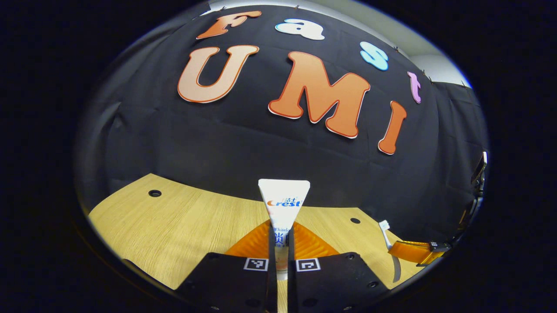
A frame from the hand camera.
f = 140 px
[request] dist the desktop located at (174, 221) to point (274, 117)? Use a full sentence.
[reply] The estimated distance from point (274, 117) to the desktop located at (174, 221) is 516 mm.
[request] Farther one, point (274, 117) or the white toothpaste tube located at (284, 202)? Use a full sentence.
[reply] Of point (274, 117) and the white toothpaste tube located at (284, 202), the one sitting further away is point (274, 117).
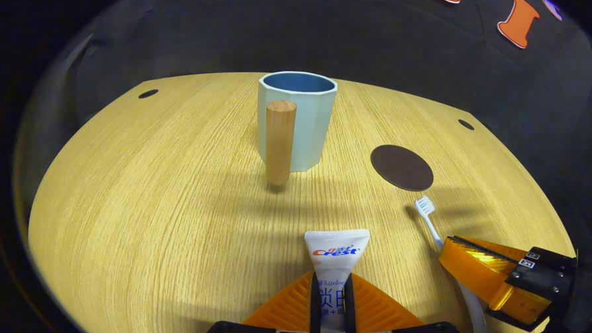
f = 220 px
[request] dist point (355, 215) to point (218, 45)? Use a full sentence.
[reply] The estimated distance from point (218, 45) to point (355, 215) is 535 mm.
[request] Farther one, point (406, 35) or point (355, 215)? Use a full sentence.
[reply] Of point (406, 35) and point (355, 215), the one sitting further away is point (406, 35).
